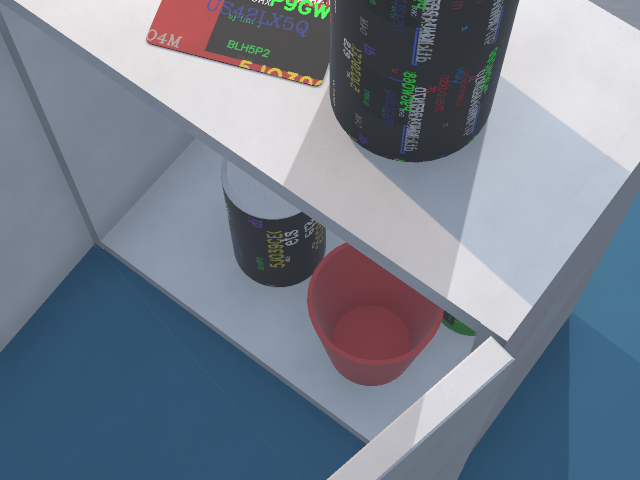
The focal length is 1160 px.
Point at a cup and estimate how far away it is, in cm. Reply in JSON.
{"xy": [368, 317], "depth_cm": 80.7}
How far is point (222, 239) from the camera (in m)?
0.836
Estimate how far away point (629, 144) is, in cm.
52.1
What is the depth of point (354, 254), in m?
0.751
